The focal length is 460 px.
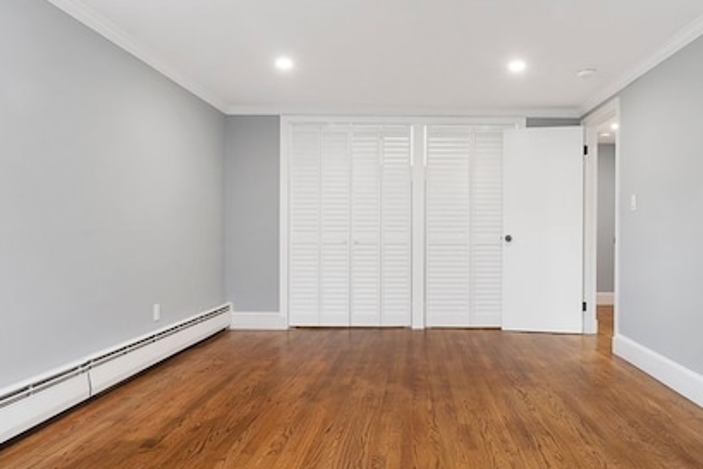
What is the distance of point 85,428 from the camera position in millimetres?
2600

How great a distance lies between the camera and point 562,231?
448cm

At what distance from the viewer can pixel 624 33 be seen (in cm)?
283

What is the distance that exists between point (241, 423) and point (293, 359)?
50.4 inches

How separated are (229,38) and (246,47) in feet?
0.50

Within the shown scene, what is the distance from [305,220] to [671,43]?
363 cm

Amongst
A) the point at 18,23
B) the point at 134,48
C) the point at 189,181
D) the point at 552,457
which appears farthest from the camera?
the point at 189,181

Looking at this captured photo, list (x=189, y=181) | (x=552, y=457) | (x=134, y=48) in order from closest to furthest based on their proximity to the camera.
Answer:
(x=552, y=457) → (x=134, y=48) → (x=189, y=181)

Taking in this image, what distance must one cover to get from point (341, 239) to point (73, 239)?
259cm

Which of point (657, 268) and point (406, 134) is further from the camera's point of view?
point (406, 134)

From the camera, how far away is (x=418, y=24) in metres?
2.87

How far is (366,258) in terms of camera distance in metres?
5.04

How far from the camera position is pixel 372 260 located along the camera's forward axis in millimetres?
5032

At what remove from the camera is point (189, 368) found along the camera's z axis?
12.1 ft

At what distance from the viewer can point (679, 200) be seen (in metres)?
2.80

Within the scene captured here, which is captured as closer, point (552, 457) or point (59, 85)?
point (552, 457)

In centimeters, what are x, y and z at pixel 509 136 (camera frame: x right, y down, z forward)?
(168, -102, 468)

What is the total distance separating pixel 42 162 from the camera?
9.04ft

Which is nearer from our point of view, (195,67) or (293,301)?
(195,67)

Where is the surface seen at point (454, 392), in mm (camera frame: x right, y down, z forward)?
(679, 1022, 2893)

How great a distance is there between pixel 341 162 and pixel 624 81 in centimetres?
282

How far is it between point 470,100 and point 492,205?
1.14 meters

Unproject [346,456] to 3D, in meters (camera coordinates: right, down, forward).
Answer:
(-0.01, 1.01, 2.11)
